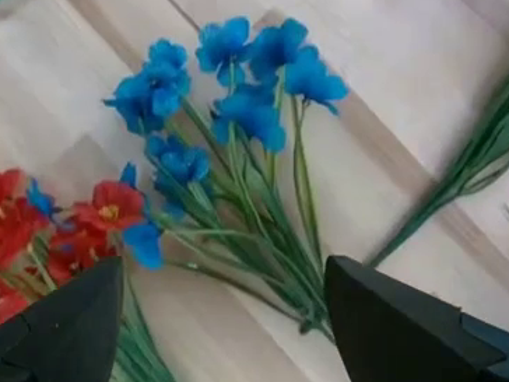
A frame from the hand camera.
> Would moving the gripper leftward in the image take it from the red spray at pixel 20,234 toward the blue spray at pixel 231,108?
no
> Tearing strips off a print of this image starting at its top, which of the red spray at pixel 20,234 or the blue spray at pixel 231,108 is torn away first?
the blue spray
> Which edge of the image, left or right, should be trimmed inward to remove the red spray at pixel 20,234 while keeping the blue spray at pixel 231,108?
left
> In pixel coordinates with the origin at the top-left and y increasing downward, which has the smaller y value: the blue spray at pixel 231,108 or the red spray at pixel 20,234?
the blue spray
